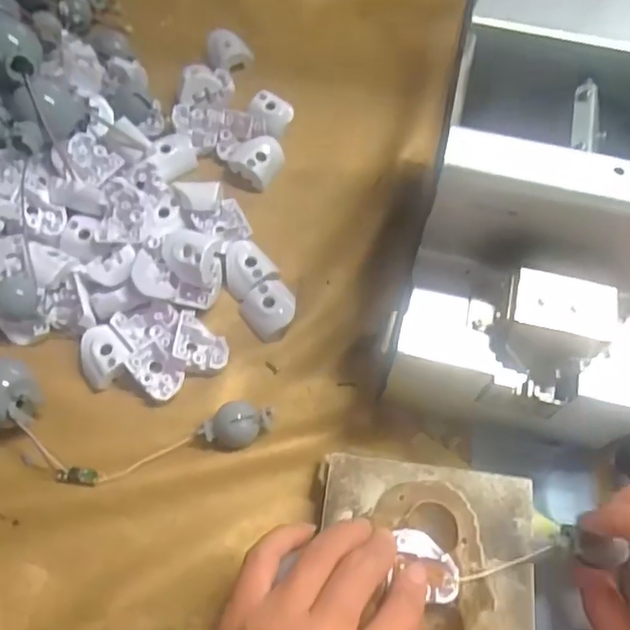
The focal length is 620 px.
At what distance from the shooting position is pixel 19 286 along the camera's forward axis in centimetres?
35.2

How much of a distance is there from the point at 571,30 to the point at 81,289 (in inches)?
11.49

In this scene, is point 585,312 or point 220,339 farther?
point 220,339

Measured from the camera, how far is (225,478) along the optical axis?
33.0 cm

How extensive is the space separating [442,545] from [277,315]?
155 millimetres

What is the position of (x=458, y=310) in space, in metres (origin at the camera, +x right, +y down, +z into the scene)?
(0.068, -0.002, 0.295)

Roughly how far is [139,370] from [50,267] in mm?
84

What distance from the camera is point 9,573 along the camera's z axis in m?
0.310

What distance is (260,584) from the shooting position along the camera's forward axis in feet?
0.825

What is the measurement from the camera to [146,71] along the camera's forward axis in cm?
47.2

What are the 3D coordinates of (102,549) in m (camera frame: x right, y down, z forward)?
(-0.108, 0.119, 0.316)

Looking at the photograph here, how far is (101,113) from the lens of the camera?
1.364ft

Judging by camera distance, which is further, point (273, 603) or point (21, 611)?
point (21, 611)

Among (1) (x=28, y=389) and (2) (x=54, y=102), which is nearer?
(1) (x=28, y=389)

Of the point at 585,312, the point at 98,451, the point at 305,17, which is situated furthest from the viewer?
the point at 305,17

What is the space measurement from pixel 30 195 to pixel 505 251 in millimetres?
281

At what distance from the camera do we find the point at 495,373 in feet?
0.933

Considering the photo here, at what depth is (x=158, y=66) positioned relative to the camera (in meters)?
0.477

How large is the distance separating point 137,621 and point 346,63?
0.417 metres

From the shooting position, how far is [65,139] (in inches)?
15.57

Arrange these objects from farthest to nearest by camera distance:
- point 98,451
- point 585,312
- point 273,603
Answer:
point 98,451 → point 585,312 → point 273,603

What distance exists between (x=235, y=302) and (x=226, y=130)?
0.435 ft

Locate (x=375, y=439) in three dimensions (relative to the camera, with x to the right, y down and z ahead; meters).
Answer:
(0.034, 0.069, 0.346)
